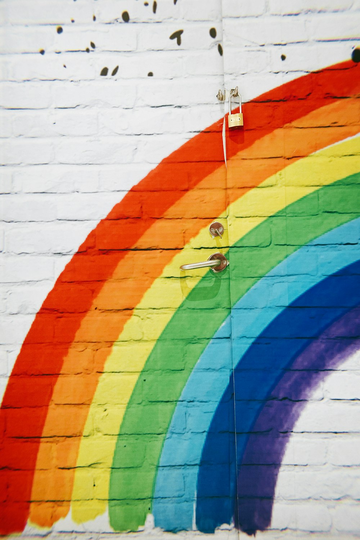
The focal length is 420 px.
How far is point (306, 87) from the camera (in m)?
1.134
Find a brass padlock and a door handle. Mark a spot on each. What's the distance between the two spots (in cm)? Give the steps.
Brass padlock: at (239, 115), depth ≈ 113.0 cm
Door handle: at (211, 262), depth ≈ 112.3 cm
Difference across the image ≈ 40.3 cm
Depth difference = 113.0 - 112.3 = 0.7 cm
Distance = sqrt(difference across the image^2 + depth difference^2) = sqrt(40.3^2 + 0.7^2) = 40.3 cm
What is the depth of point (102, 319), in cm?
116.9
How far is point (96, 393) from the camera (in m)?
1.162
